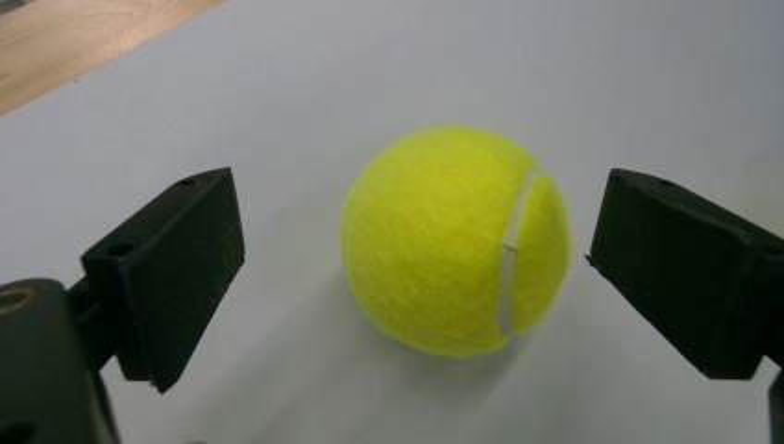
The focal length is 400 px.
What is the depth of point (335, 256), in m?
0.152
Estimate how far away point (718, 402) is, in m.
0.135
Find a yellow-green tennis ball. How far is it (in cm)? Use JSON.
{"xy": [455, 226], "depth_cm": 9.0}
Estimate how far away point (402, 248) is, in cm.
9.3
